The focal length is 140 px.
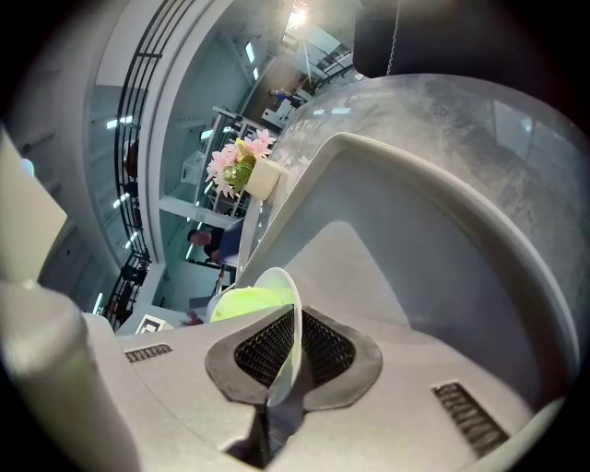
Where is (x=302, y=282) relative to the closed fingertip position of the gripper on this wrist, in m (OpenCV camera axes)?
(0.013, -0.009, 0.028)

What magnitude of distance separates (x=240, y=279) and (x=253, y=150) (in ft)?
1.134

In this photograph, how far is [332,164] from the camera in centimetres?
14.0

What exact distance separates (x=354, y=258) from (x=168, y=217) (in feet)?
15.201

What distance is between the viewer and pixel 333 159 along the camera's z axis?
140mm

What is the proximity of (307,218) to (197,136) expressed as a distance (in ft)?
14.890

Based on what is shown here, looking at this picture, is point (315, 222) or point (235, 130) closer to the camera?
point (315, 222)

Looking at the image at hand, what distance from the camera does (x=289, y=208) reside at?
0.619 feet

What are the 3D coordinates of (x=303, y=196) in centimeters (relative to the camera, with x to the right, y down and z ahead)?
(0.9, -5.4, 17.3)

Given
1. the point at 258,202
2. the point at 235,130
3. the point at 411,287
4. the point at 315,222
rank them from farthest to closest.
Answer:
1. the point at 235,130
2. the point at 258,202
3. the point at 315,222
4. the point at 411,287

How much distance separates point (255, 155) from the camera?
0.357m

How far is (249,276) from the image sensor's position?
28.2 centimetres

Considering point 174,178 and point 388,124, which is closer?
point 388,124

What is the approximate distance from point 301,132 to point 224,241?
0.697 metres

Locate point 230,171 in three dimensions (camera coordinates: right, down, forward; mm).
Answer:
(-179, -182, 330)

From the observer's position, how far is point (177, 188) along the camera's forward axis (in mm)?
2922

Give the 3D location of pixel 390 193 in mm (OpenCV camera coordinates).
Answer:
(62, -30, 79)

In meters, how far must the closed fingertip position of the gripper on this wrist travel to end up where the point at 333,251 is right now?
0.057

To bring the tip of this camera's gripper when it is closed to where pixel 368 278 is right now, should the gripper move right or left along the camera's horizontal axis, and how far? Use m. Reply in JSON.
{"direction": "right", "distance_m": 0.052}

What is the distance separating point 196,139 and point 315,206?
4543 mm

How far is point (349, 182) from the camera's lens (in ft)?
0.375

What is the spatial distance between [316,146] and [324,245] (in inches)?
8.62

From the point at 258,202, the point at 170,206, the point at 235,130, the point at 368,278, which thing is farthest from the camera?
the point at 170,206

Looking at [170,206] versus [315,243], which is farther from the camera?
[170,206]

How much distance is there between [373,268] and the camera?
0.079 metres

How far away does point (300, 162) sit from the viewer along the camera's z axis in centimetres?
28.4

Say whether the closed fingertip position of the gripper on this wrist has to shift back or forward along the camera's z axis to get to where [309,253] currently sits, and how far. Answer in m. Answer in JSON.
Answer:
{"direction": "forward", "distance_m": 0.031}
